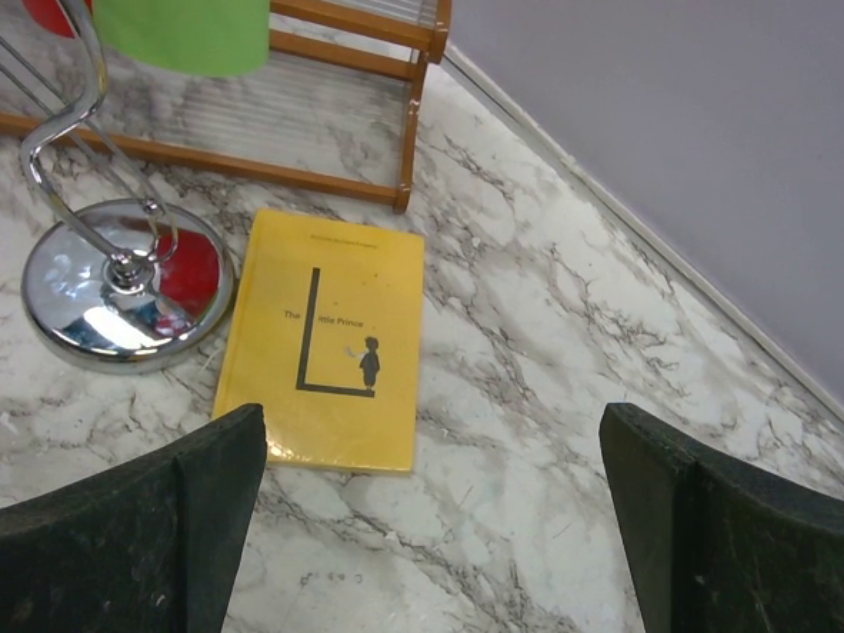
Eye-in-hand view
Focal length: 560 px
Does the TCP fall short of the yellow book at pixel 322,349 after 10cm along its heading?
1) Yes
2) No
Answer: 1
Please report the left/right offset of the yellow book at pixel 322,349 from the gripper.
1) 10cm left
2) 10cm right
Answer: 1
